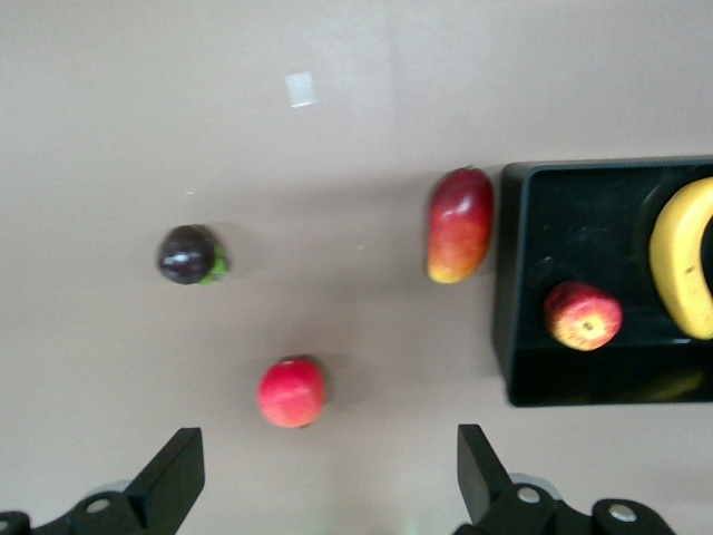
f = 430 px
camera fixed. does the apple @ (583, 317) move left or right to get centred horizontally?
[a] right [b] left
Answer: b
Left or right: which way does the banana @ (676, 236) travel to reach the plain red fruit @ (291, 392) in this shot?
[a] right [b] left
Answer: b
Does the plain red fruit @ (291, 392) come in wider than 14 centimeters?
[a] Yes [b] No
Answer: b
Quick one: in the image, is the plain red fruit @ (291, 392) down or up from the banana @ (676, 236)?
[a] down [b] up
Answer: a
